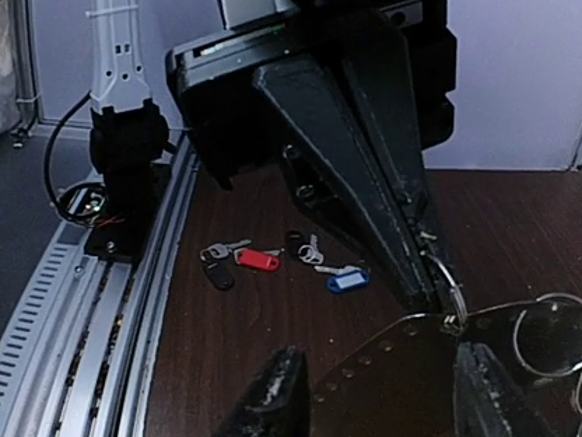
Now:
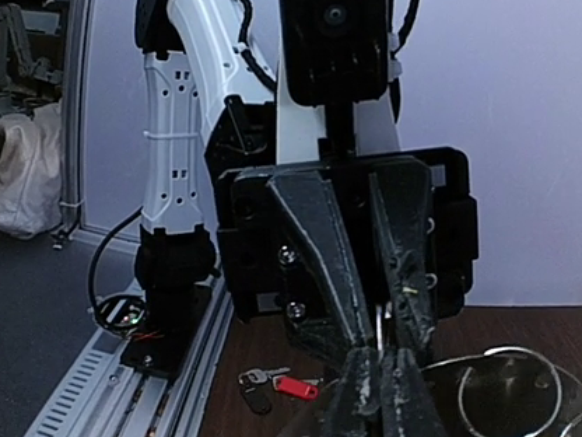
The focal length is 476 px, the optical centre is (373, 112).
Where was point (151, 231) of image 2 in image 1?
[100, 112]
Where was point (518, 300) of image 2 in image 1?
[480, 163]
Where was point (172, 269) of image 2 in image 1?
[125, 149]
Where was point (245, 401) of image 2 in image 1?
[208, 277]
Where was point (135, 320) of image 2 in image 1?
[96, 207]
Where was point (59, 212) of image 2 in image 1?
[17, 110]
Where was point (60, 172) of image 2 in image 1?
[14, 70]
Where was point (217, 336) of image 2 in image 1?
[178, 214]
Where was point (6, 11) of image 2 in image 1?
out of view
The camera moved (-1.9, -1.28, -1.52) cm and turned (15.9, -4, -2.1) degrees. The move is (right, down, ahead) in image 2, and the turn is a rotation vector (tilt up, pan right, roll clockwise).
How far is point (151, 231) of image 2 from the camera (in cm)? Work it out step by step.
Same point in image 1: (100, 112)
Lens distortion: too large to triangulate
Depth by eye ≈ 45.7 cm
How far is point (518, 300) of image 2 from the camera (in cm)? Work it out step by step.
Same point in image 1: (480, 163)
Lens distortion: too large to triangulate
Depth by eye ≈ 79.9 cm
